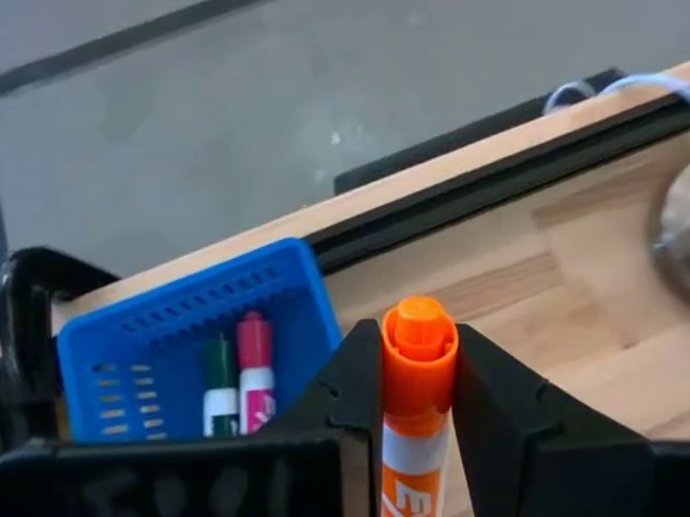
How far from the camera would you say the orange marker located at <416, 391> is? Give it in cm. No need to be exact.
9

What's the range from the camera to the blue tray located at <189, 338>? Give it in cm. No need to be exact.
25

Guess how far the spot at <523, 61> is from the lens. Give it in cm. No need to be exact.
118

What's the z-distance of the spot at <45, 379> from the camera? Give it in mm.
234

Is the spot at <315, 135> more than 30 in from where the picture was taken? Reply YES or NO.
YES

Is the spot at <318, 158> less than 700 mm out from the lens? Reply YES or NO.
NO

